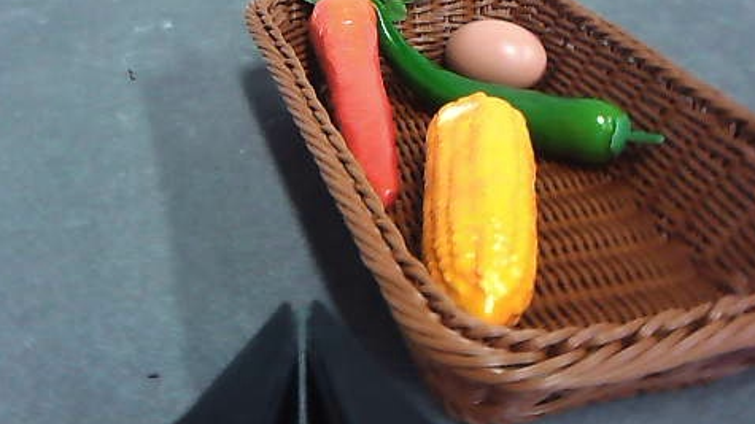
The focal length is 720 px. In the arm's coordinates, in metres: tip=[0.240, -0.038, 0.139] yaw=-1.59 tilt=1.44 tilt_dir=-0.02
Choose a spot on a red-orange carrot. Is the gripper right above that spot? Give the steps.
Red-orange carrot: pixel (358, 84)
Where the gripper would land: below the image
Gap right in the image ≈ 0.027 m
Gap up in the image ≈ 0.236 m
Image right, in the arm's axes = (cos(yaw), sin(yaw)) = (cos(-1.59), sin(-1.59)) = (-0.019, -1.000)
Image up, in the arm's axes = (-sin(yaw), cos(yaw)) = (1.000, -0.019)
Move = gap right × image right + gap up × image up = 0.027 × (-0.019, -1.000) + 0.236 × (1.000, -0.019) = (0.235, -0.031) m
New position = tip + move = (0.240, -0.038) + (0.235, -0.031) = (0.475, -0.069) m
Length of the move = √(0.235² + (-0.031)²) = 0.237 m
Lined up (within 0.02 m)? 0.237 ≥ 0.02, so no
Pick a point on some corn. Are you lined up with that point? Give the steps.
Corn: pixel (480, 207)
Where the gripper would land: below the image
Gap right in the image ≈ 0.065 m
Gap up in the image ≈ 0.125 m
Image right, in the arm's axes = (cos(yaw), sin(yaw)) = (cos(-1.59), sin(-1.59)) = (-0.019, -1.000)
Image up, in the arm's axes = (-sin(yaw), cos(yaw)) = (1.000, -0.019)
Move = gap right × image right + gap up × image up = 0.065 × (-0.019, -1.000) + 0.125 × (1.000, -0.019) = (0.124, -0.067) m
New position = tip + move = (0.240, -0.038) + (0.124, -0.067) = (0.364, -0.105) m
Length of the move = √(0.124² + (-0.067)²) = 0.141 m
Lined up (within 0.02 m)? 0.141 ≥ 0.02, so no
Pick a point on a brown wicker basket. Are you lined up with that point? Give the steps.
Brown wicker basket: pixel (673, 292)
Where the gripper would land: below the image
Gap right in the image ≈ 0.151 m
Gap up in the image ≈ 0.138 m
Image right, in the arm's axes = (cos(yaw), sin(yaw)) = (cos(-1.59), sin(-1.59)) = (-0.019, -1.000)
Image up, in the arm's axes = (-sin(yaw), cos(yaw)) = (1.000, -0.019)
Move = gap right × image right + gap up × image up = 0.151 × (-0.019, -1.000) + 0.138 × (1.000, -0.019) = (0.135, -0.154) m
New position = tip + move = (0.240, -0.038) + (0.135, -0.154) = (0.375, -0.192) m
Length of the move = √(0.135² + (-0.154)²) = 0.205 m
Lined up (within 0.02 m)? 0.205 ≥ 0.02, so no
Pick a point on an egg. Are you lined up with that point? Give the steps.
Egg: pixel (496, 53)
Where the gripper would land: below the image
Gap right in the image ≈ 0.109 m
Gap up in the image ≈ 0.293 m
Image right, in the arm's axes = (cos(yaw), sin(yaw)) = (cos(-1.59), sin(-1.59)) = (-0.019, -1.000)
Image up, in the arm's axes = (-sin(yaw), cos(yaw)) = (1.000, -0.019)
Move = gap right × image right + gap up × image up = 0.109 × (-0.019, -1.000) + 0.293 × (1.000, -0.019) = (0.291, -0.115) m
New position = tip + move = (0.240, -0.038) + (0.291, -0.115) = (0.531, -0.153) m
Length of the move = √(0.291² + (-0.115)²) = 0.313 m
Lined up (within 0.02 m)? 0.313 ≥ 0.02, so no
